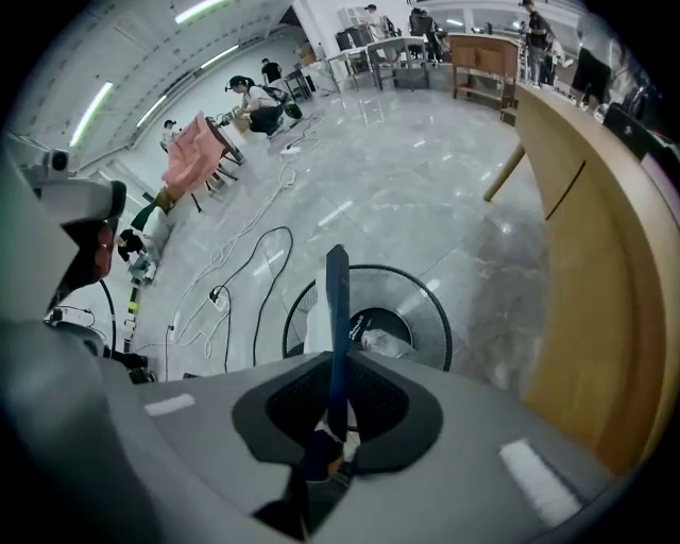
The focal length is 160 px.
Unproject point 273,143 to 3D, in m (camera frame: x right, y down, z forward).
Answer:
(-0.800, -1.547, 1.541)

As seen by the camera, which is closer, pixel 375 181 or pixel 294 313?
pixel 294 313

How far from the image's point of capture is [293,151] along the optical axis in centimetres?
116.4

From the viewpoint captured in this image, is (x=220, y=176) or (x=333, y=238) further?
(x=220, y=176)

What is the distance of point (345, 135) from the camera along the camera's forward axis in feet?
3.409

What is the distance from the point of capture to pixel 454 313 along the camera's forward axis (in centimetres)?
40.0

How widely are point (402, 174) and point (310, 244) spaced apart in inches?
21.77

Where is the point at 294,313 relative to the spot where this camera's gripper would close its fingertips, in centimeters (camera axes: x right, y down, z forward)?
(-7.0, 1.7, 15.4)

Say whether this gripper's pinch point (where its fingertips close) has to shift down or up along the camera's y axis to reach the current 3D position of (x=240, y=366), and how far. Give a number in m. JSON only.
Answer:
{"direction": "down", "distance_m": 0.333}

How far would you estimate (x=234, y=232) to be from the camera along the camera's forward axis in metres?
0.935

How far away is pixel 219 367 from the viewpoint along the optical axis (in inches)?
22.50

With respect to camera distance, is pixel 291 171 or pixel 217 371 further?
pixel 291 171

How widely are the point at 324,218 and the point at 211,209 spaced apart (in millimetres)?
1426

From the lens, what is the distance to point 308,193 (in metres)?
0.824

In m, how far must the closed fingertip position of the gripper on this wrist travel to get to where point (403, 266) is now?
0.459

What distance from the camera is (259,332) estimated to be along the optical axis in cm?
57.9

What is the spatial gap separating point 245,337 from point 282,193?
836mm

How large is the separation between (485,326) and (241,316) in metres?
0.904

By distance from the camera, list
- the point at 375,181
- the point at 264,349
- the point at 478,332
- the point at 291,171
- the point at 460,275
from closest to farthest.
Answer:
the point at 478,332
the point at 460,275
the point at 264,349
the point at 375,181
the point at 291,171

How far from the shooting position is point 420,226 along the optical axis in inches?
21.29

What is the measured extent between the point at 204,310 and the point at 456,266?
47.33 inches

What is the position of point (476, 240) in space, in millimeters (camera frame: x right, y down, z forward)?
(473, -110, 452)

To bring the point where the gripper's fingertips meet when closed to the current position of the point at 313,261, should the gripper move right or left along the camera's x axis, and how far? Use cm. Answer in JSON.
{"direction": "left", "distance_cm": 9.6}

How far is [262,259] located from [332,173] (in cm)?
61.7

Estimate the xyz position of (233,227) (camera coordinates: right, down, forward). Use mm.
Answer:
(-735, -307, 963)

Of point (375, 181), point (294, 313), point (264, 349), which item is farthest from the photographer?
point (375, 181)

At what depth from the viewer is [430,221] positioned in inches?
21.07
